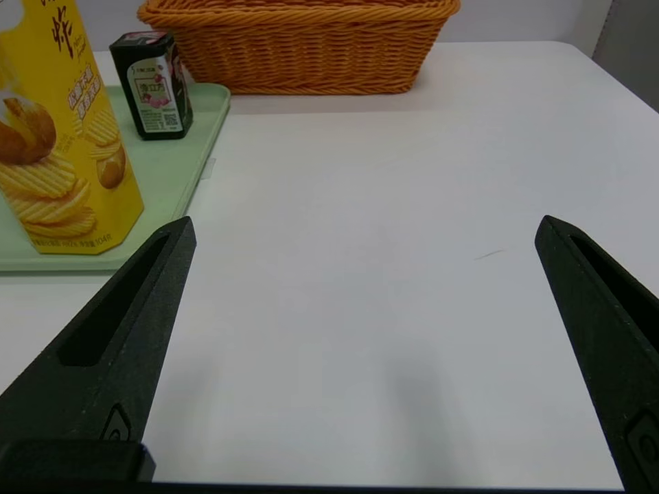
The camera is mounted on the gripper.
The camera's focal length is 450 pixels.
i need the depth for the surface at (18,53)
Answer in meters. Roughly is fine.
Approximately 0.20 meters.
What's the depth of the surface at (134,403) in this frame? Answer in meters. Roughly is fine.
The depth is 0.08 meters.
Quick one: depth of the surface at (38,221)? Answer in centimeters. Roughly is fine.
It's 26 centimeters away.
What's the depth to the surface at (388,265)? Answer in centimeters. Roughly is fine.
I'd say 27 centimeters.
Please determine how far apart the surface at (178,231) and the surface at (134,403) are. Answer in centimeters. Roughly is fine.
It comes to 4 centimeters.
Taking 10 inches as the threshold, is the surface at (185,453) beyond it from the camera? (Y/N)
N.
